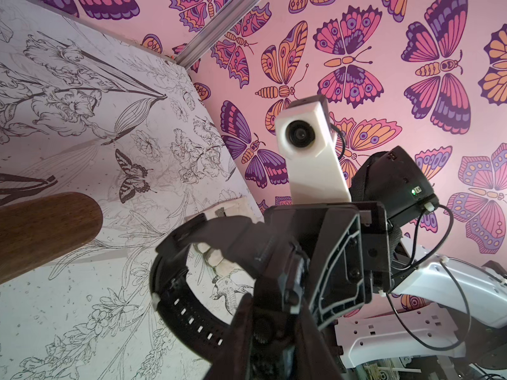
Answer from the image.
Would shoving the stand at [36, 237] leftward bring it closer to the middle of the picture?
Answer: No
If an object sitting exactly at the photo's centre swapped places with the stand at [36, 237], which way would that object move, right or left?
Answer: Left
